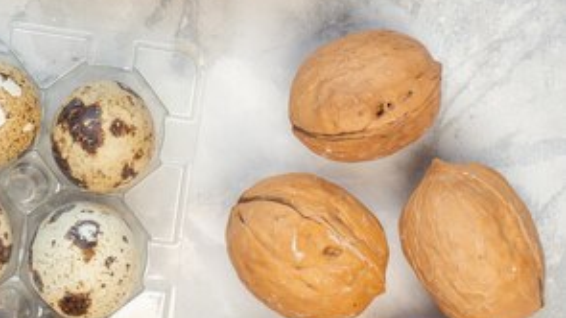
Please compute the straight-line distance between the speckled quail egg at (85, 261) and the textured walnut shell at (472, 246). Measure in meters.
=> It comes to 0.087 metres.
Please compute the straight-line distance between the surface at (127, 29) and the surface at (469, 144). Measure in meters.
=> It comes to 0.087 metres.
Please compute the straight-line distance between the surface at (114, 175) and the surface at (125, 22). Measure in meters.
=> It comes to 0.050 metres.
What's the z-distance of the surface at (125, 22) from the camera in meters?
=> The depth is 0.512 metres.
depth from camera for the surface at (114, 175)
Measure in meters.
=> Somewhere near 0.475 metres.
